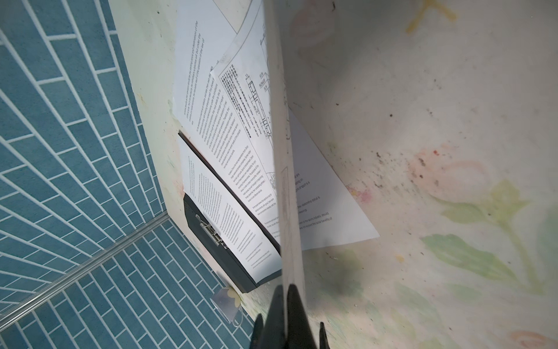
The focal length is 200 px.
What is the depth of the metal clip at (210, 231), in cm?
51.6
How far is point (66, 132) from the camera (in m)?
0.409
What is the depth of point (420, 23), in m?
0.101
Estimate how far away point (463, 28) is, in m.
0.092
